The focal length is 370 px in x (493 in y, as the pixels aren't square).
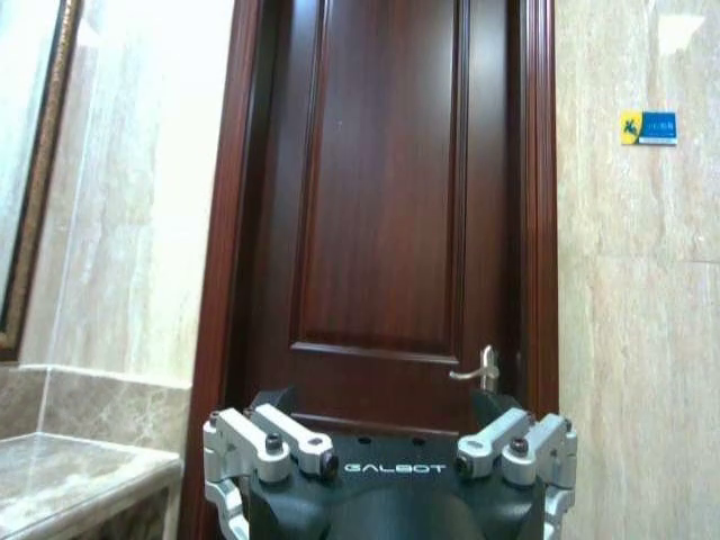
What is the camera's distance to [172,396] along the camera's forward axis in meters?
0.868

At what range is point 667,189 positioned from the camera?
0.852m

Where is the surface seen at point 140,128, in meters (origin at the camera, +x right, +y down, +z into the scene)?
(-0.615, -0.295, 0.988)

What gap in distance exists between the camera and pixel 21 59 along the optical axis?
1.036 metres

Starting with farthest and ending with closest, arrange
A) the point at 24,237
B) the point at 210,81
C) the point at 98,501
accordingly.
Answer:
the point at 210,81 > the point at 24,237 > the point at 98,501

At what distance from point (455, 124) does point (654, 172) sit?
18.78 inches

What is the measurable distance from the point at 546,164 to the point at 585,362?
0.351 meters

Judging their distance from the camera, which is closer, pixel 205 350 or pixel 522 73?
pixel 205 350

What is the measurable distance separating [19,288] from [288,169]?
64.8 centimetres

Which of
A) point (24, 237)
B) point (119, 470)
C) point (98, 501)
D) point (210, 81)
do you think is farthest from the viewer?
point (210, 81)

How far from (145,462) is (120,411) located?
15.9cm

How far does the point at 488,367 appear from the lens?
0.907 metres

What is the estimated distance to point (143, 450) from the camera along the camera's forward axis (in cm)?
85.3

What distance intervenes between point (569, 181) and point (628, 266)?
0.193 meters

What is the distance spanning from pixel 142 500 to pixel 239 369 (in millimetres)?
283

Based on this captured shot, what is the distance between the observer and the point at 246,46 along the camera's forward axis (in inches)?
38.15

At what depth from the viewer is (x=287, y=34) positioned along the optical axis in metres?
1.084

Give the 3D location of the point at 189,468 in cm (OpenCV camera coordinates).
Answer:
(-40.7, 33.5, 83.6)

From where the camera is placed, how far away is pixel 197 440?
0.838 metres

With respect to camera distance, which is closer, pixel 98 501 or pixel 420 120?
pixel 98 501

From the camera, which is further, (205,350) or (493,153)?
(493,153)

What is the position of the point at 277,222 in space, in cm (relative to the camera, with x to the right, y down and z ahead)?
(-24.5, -10.7, 100.7)

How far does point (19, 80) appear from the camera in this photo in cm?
102.7
